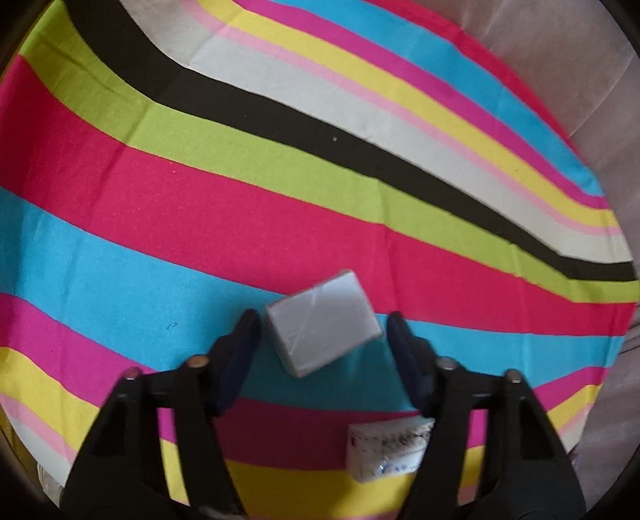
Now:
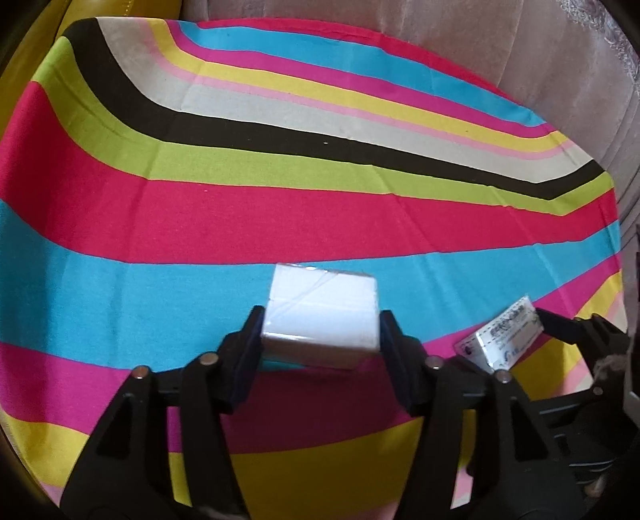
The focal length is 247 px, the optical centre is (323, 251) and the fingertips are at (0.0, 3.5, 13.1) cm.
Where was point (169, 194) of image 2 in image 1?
[139, 167]
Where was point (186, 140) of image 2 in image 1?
[178, 104]
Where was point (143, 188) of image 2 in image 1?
[119, 154]
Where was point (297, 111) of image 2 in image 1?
[322, 89]
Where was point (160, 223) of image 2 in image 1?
[123, 198]
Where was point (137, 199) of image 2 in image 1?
[110, 167]
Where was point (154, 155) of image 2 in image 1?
[140, 117]
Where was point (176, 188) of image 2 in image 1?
[147, 162]
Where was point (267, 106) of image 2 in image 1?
[288, 77]
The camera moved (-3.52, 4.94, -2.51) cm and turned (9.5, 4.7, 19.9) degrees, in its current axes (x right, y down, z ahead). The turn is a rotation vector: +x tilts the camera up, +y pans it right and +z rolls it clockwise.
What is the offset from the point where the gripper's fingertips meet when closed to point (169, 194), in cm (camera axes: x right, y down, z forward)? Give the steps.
Match in image 1: (139, 167)
Lens distortion: too large to triangulate
Estimated depth ≈ 14.2 cm
Right of the camera ≈ -10.6 cm
Down from the camera ≈ -3.9 cm
Offset = (right, down, depth) − fingertips = (-10.6, -3.9, 14.2) − (0.0, 3.5, 13.1) = (-10.6, -7.4, 1.1) cm
Between the fingers? no
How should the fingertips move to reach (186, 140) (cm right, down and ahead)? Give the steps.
Match in image 1: (178, 104)
Lens distortion: noticeable, but triangulation still works here
Without the rotation = (178, 104) rotated by (-9.5, -4.7, -19.9) degrees = (125, 207)
Parallax in y = 207 − 140 = 67 px
Pixels from centre = 207 − 251 = -44 px
Depth = (focal length × move down − pixels from centre × move ahead) ÷ parallax = (247 × 4.94 − (-44) × (-2.51)) ÷ 67 = (1220.18 − 110.44) ÷ 67 = 1109.74 ÷ 67 = 16.6 cm
Right of the camera ≈ -11.3 cm
Down from the camera ≈ -9.2 cm
Offset = (right, down, depth) − fingertips = (-11.3, -9.2, 16.6) − (0.0, 3.5, 13.1) = (-11.3, -12.7, 3.5) cm
Between the fingers? no
